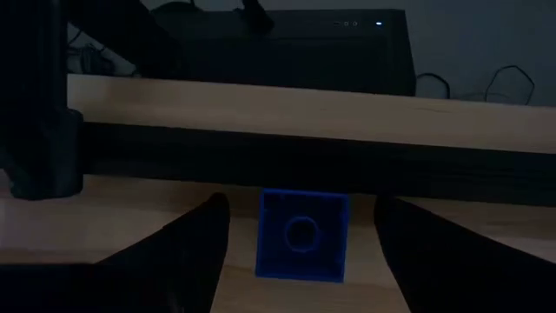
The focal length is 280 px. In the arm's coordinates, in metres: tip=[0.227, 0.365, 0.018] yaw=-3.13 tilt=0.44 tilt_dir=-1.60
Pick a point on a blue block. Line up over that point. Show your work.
Blue block: pixel (304, 216)
Where the gripper would land: (305, 208)
Gap right in the image ~ -0.001 m
Gap up in the image ~ -0.003 m
Image right, in the arm's axes = (cos(yaw), sin(yaw)) = (cos(-3.13), sin(-3.13)) = (-1.000, -0.012)
Image up, in the arm's axes = (-sin(yaw), cos(yaw)) = (0.012, -1.000)
Move = gap right * image right + gap up * image up = -0.001 * (-1.000, -0.012) + (-0.003) * (0.012, -1.000) = (0.001, 0.003) m
Goal = tip + move = (0.227, 0.365) + (0.001, 0.003) = (0.228, 0.368) m
Length of the move = sqrt(0.001**2 + 0.003**2) = 0.003 m
Lined up before moving (within 0.02 m)? 0.003 < 0.02, so yes
